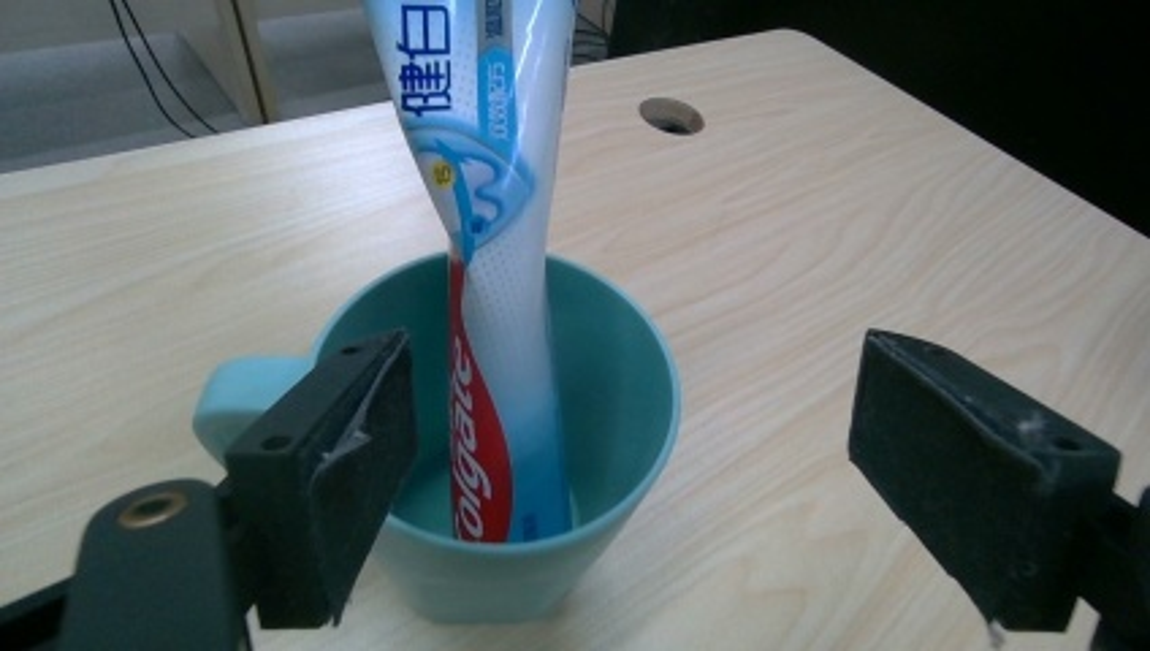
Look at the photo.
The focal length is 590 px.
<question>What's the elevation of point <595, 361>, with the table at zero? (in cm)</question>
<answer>approx. 7.8 cm</answer>
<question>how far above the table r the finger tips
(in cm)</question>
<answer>approx. 12.8 cm</answer>
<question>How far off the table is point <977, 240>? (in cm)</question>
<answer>approx. 0.0 cm</answer>
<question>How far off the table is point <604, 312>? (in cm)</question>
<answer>approx. 9.4 cm</answer>
